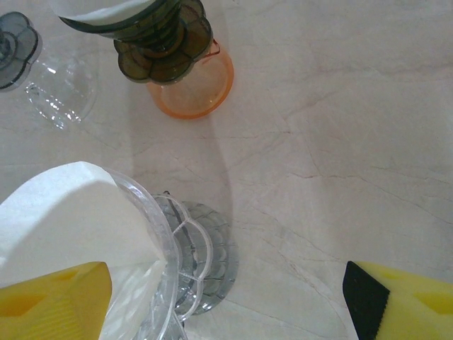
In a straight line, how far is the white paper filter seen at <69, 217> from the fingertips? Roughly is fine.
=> I estimate 0.10m.
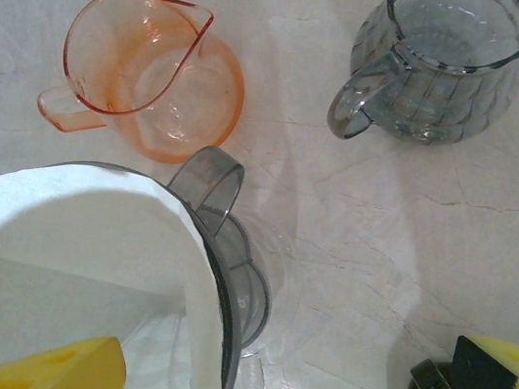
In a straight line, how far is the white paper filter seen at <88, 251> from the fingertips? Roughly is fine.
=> I estimate 0.08m.
